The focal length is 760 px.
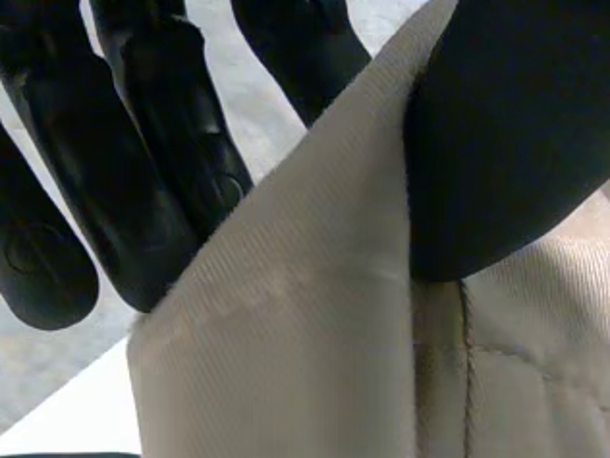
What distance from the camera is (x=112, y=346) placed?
702mm

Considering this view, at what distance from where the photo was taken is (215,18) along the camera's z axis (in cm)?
70.6

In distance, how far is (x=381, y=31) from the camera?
784 millimetres

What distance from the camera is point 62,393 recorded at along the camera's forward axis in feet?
2.20

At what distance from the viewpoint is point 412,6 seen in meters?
0.80

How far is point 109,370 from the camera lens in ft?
2.20
